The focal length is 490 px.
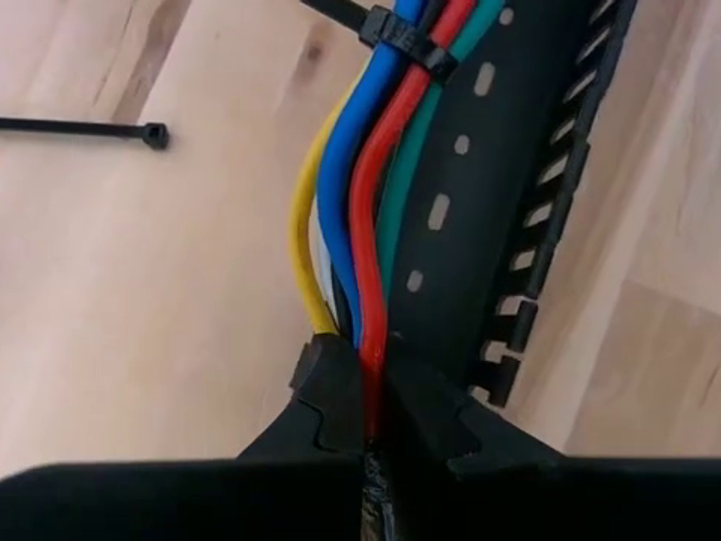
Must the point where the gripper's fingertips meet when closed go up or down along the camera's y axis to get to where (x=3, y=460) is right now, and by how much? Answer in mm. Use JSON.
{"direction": "down", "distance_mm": 45}

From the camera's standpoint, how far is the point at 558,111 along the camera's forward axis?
0.166m

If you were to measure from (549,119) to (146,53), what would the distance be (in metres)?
0.143

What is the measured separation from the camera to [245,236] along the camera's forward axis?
0.546 ft

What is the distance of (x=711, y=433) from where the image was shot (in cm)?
16.4

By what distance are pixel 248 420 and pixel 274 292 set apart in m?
0.044

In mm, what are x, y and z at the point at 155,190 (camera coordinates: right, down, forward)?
(-73, -28, 167)

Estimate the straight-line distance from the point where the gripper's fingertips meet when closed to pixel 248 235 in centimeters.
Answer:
7.7

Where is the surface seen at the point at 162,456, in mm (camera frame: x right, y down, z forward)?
(-67, 62, 158)

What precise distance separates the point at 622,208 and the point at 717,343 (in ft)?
0.175

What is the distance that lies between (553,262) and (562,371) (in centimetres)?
3.7

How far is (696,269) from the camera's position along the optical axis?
0.170 metres

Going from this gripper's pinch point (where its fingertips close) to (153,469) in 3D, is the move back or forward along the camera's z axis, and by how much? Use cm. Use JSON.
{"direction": "back", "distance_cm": 7.6}

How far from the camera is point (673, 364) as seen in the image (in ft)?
0.545

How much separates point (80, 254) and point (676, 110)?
0.700 ft

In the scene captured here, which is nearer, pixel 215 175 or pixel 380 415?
pixel 380 415

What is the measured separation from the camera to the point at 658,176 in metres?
0.173

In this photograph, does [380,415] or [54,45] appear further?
[54,45]

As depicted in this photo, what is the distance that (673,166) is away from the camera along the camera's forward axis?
0.173 m

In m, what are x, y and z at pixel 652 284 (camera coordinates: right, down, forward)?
(0.097, 0.005, 0.169)

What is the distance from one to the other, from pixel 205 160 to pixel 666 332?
16.7 cm

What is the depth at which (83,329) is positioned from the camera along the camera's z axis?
0.161 m

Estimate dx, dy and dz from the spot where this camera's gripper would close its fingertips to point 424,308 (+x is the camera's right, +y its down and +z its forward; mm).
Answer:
(18, -8, 46)

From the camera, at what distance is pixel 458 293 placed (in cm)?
15.8
